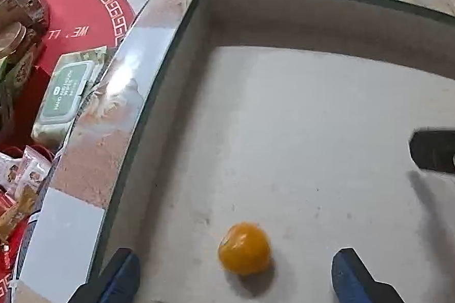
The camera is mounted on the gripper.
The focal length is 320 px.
**Find the depth of the shallow white box.
Options: 8.8 centimetres | 16.4 centimetres**
16.4 centimetres

**Set the gripper width for the small yellow tomato: how wide is it?
Options: 2.2 centimetres | 1.1 centimetres**
2.2 centimetres

